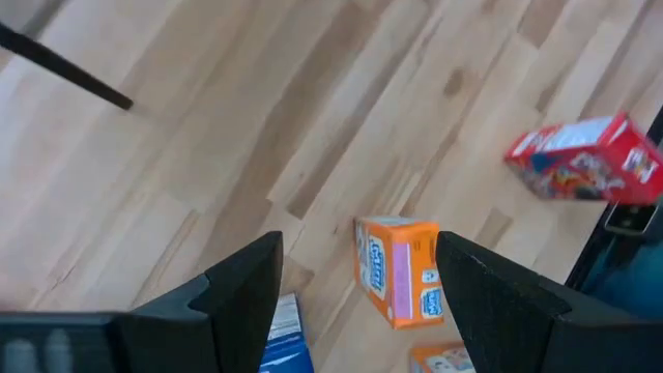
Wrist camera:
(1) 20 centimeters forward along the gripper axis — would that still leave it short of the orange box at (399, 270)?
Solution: No
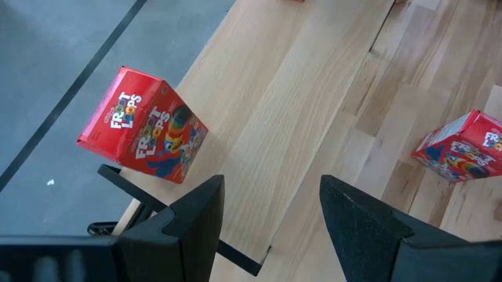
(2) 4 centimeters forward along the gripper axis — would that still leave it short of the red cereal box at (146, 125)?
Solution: Yes
